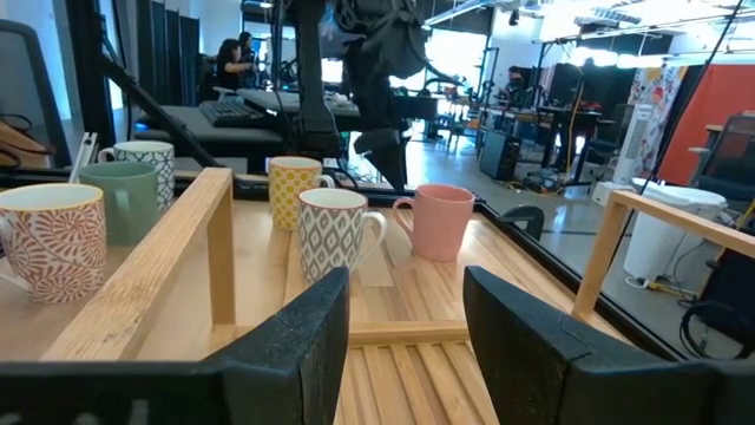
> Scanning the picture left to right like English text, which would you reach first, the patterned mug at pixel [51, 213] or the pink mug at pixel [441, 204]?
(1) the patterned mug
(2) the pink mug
1
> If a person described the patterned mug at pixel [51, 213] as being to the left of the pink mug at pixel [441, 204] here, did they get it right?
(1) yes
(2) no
1
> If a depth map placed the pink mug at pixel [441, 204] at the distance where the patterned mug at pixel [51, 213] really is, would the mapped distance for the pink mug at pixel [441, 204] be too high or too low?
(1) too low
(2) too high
1
